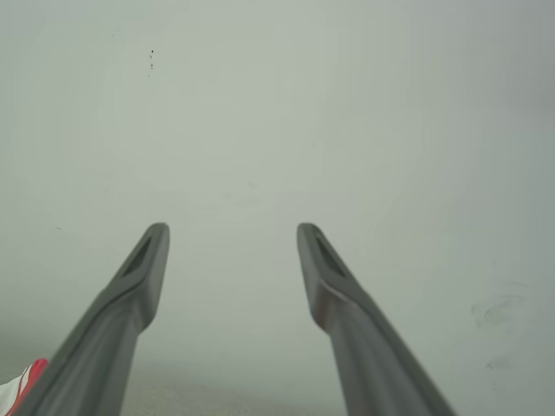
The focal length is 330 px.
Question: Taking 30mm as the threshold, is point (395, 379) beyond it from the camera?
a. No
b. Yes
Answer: b. Yes

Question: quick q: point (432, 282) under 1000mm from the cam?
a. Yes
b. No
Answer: a. Yes

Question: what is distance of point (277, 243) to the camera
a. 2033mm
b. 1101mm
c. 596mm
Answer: c. 596mm

